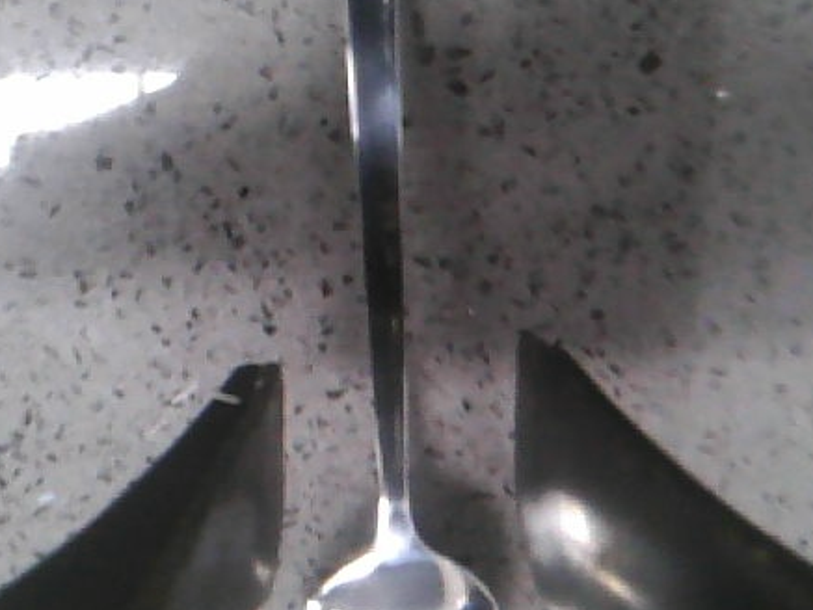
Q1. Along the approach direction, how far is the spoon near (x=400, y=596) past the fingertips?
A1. 3.0 centimeters

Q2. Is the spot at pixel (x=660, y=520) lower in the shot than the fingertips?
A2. yes

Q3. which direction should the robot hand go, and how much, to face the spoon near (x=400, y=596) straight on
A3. left: 0.1 centimeters, then down: 5.6 centimeters

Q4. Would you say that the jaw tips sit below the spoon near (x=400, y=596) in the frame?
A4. no

